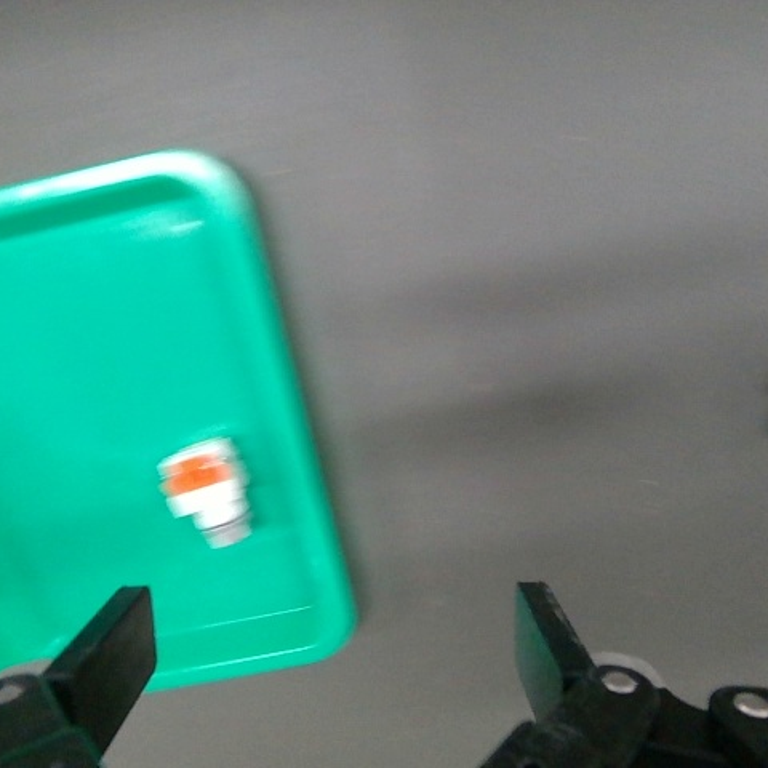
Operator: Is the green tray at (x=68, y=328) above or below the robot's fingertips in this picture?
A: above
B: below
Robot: A
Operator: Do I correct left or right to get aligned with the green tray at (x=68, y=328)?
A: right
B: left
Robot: B
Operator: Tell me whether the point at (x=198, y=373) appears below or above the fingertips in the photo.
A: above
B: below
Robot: A
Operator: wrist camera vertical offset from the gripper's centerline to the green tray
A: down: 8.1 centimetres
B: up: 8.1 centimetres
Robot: B
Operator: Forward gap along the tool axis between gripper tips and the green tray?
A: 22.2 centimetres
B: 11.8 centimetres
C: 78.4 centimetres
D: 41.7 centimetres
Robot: A
